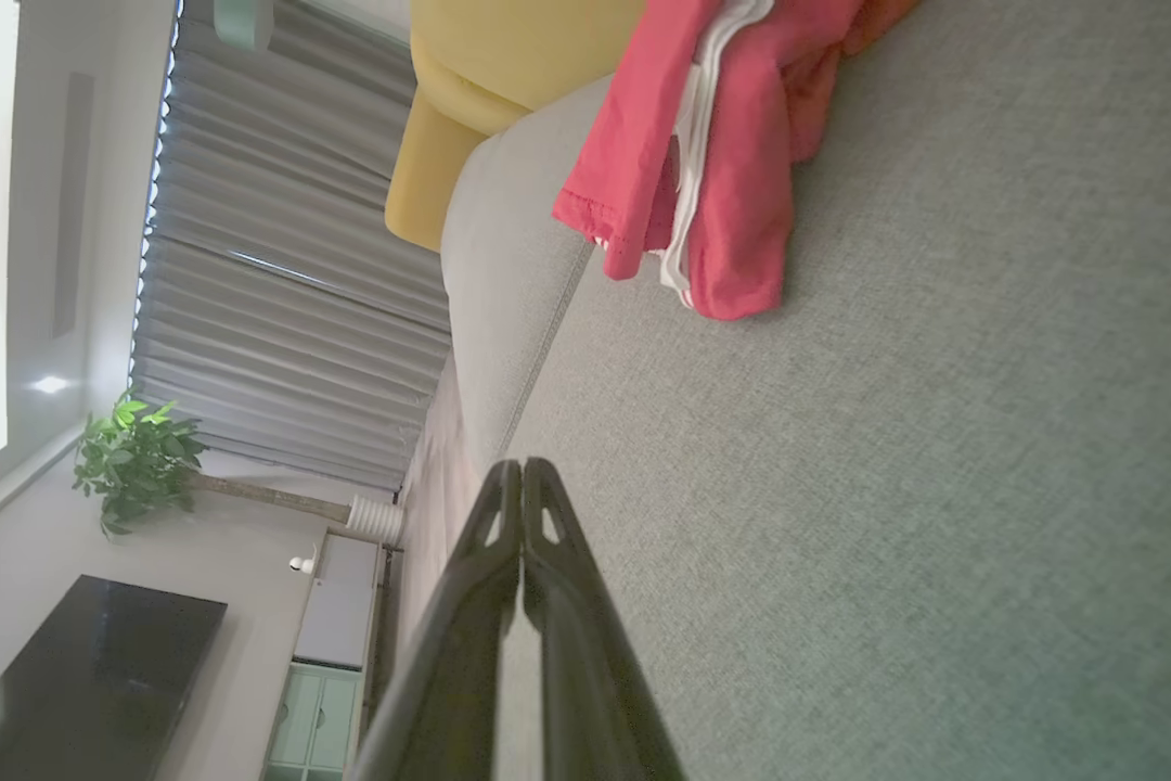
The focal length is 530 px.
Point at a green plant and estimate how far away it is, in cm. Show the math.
Location: (131, 456)
Endpoints: (109, 416), (171, 507)
Size in pixels = √((171 - 109)² + (507 - 416)²) = 110 px
Physical size ≈ 65.6 cm
Distance from the camera = focal length × physical size / size in pixels = 530 × 65.6 / 110 = 316.1 cm
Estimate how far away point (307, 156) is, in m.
3.291
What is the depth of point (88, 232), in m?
3.112
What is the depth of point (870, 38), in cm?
18.1
